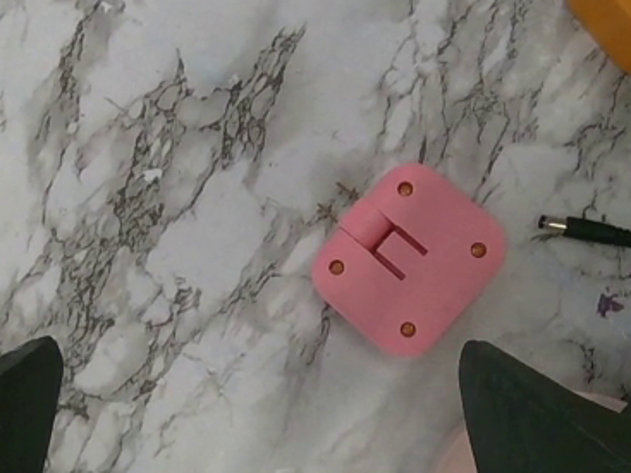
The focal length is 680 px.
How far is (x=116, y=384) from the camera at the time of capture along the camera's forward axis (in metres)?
0.289

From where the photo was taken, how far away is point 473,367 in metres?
0.140

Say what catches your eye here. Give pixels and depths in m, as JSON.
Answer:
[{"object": "small pink square plastic adapter", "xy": [408, 260], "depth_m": 0.258}, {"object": "white marble table", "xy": [78, 109], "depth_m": 0.314}]

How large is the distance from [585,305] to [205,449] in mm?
164

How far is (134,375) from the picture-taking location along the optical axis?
0.945 feet

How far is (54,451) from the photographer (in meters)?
0.289

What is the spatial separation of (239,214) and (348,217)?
5.3 centimetres

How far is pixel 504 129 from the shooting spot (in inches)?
10.97

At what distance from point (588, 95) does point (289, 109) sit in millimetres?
122

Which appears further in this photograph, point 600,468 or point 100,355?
point 100,355

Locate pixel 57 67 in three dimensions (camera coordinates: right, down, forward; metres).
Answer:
(-0.123, -0.080, 0.319)

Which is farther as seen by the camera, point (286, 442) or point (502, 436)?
point (286, 442)

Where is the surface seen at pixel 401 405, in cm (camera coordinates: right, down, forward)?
(3.4, 6.7, 26.8)

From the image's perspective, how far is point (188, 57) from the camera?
30.8cm

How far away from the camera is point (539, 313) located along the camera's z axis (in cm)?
26.5

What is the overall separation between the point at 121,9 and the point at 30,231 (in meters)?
0.112

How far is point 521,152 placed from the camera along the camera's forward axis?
0.276m

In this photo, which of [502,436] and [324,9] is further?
[324,9]
